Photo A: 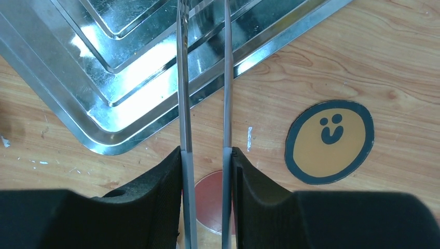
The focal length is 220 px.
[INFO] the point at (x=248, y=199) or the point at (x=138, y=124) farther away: The point at (x=138, y=124).
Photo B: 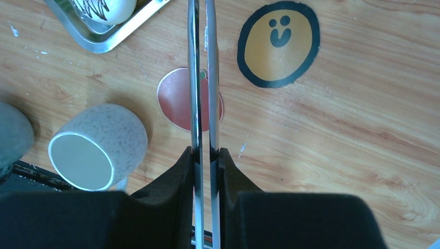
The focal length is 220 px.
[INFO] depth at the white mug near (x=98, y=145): 225 mm.
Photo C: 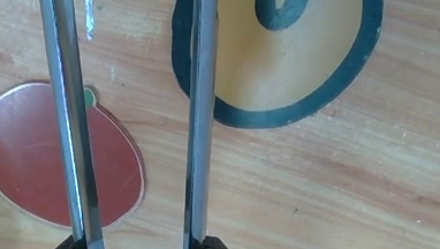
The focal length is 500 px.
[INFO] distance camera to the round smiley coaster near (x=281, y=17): 212 mm.
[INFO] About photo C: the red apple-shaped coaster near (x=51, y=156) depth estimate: 243 mm.
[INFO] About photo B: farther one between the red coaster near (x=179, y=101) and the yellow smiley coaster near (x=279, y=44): The red coaster.
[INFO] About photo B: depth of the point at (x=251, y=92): 263 mm.
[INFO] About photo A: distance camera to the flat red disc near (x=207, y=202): 244 mm.
